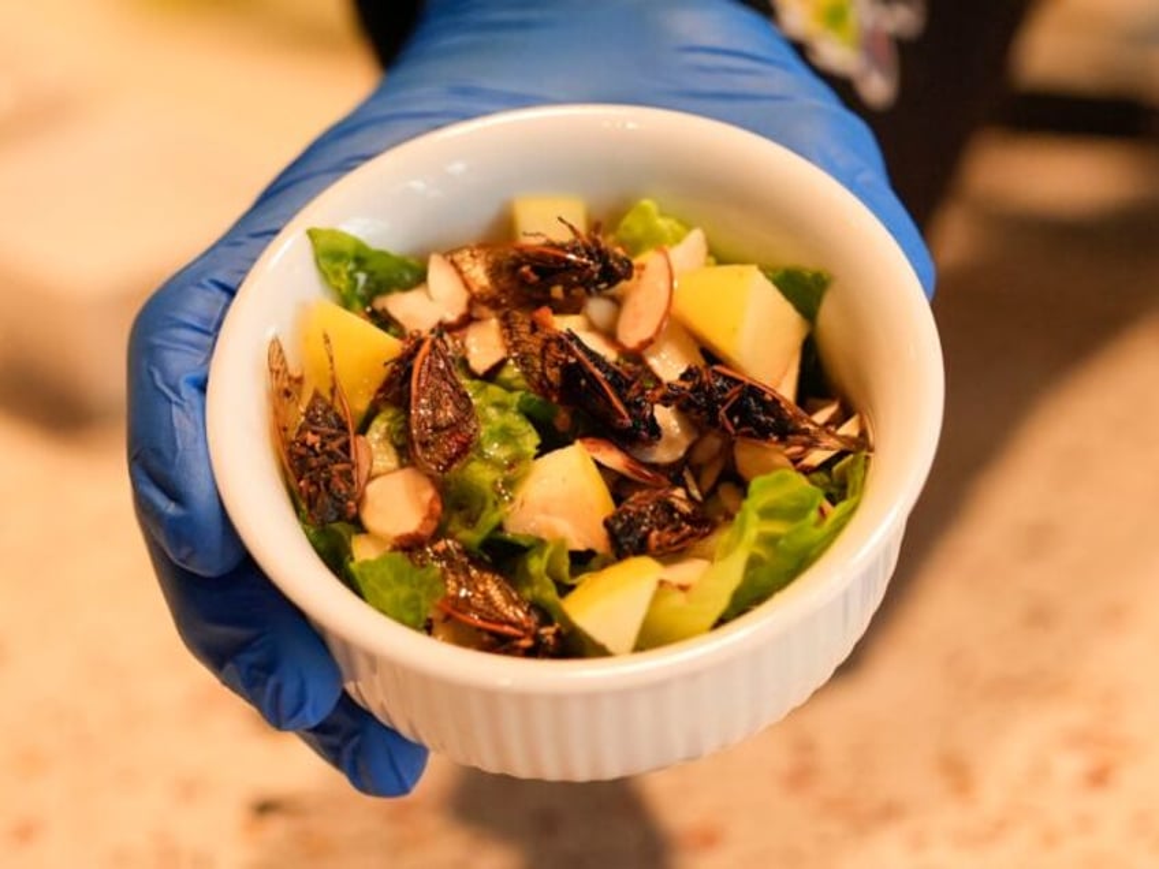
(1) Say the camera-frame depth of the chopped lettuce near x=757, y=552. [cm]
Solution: 28.1 cm
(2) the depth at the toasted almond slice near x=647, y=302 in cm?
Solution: 30.5 cm
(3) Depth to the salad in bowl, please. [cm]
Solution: 30.0 cm
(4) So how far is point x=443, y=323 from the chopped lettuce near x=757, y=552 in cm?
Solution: 6.0 cm
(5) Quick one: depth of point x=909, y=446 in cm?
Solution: 27.9 cm
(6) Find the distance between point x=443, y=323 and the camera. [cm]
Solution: 31.0 cm
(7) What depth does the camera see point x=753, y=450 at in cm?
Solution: 29.4 cm
